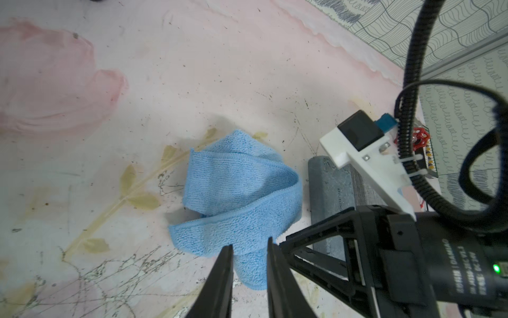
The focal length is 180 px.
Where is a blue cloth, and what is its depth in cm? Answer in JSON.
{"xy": [244, 190], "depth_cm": 17.9}
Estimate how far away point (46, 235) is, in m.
0.148
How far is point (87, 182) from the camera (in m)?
0.167
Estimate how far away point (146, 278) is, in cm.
17.1
